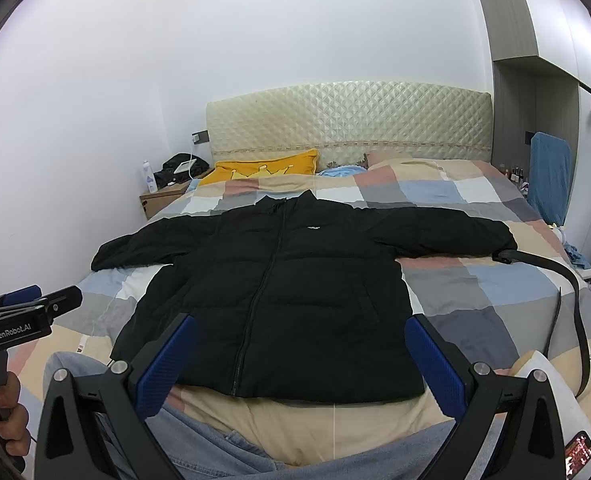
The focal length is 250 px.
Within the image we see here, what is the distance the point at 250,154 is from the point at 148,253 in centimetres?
94.8

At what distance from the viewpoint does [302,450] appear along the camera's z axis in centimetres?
24.8

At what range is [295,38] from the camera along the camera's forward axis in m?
1.08

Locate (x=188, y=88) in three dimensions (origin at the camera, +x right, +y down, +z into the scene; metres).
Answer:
(-0.754, -1.064, 1.364)

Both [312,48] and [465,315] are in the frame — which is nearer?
[465,315]

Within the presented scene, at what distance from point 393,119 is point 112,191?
1.70 metres

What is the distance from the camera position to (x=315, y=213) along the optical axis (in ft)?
2.45

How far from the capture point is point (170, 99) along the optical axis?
1428 millimetres

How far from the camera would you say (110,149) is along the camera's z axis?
1.13 m

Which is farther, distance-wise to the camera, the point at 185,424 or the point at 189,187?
the point at 189,187

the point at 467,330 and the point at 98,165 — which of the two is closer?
the point at 467,330

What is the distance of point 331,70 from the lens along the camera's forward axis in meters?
1.15

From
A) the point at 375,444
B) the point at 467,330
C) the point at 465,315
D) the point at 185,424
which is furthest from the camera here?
the point at 465,315

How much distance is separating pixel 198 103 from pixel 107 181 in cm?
80.4

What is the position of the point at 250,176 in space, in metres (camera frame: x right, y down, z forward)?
(-0.218, -0.308, 1.160)

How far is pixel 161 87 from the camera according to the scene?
1.38 meters

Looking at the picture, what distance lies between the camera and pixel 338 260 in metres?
0.54

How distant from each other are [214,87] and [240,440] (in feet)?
5.72

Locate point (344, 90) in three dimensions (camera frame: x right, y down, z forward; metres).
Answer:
(0.263, -0.807, 1.133)

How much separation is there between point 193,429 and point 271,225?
0.58m

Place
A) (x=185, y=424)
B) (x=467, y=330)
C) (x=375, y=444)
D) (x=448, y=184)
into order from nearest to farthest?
1. (x=375, y=444)
2. (x=185, y=424)
3. (x=467, y=330)
4. (x=448, y=184)

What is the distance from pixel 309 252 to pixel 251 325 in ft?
0.79

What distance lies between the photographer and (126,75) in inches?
42.14
